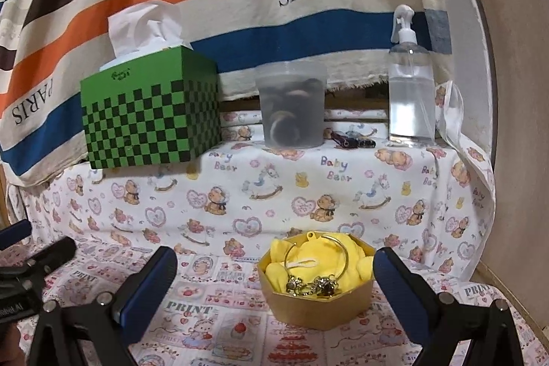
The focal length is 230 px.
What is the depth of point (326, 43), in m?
0.281
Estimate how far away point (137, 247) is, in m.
0.312
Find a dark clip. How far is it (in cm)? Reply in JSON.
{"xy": [353, 141], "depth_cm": 26.8}
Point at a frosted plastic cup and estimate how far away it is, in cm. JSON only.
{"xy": [291, 104], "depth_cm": 25.7}
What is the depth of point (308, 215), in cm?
27.8
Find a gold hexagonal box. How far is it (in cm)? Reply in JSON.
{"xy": [315, 308], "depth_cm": 17.1}
